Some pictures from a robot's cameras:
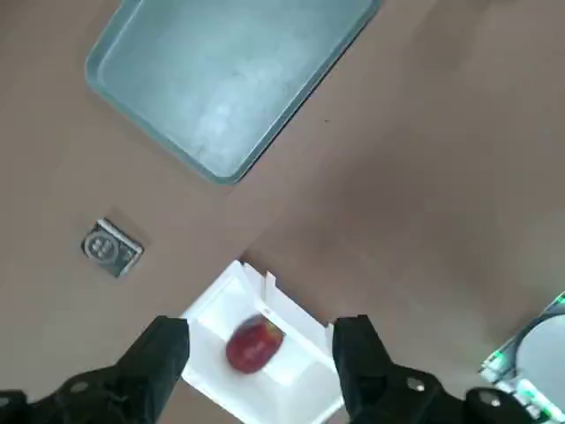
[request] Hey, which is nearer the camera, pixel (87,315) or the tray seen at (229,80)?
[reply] tray seen at (229,80)
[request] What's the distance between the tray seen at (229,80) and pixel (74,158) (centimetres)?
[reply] 24.7
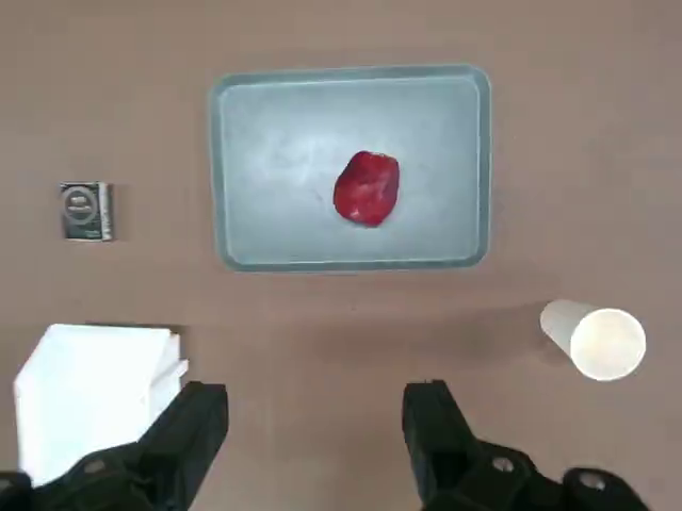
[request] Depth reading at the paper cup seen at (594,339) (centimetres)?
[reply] 44.0
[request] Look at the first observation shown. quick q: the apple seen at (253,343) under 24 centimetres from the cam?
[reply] No.
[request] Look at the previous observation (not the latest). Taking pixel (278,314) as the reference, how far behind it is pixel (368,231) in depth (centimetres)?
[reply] 7.5
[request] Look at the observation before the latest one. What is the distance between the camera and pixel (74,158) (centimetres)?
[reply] 48.1
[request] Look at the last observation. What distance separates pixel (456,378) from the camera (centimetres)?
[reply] 55.2
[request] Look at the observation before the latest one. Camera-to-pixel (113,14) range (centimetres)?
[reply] 42.9
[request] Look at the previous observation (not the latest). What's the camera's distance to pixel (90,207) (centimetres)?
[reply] 49.8
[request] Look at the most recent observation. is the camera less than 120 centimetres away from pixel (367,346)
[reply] Yes.
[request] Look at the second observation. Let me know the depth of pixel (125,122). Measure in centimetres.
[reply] 53.2
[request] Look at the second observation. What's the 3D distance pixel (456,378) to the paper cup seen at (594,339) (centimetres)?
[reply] 17.9
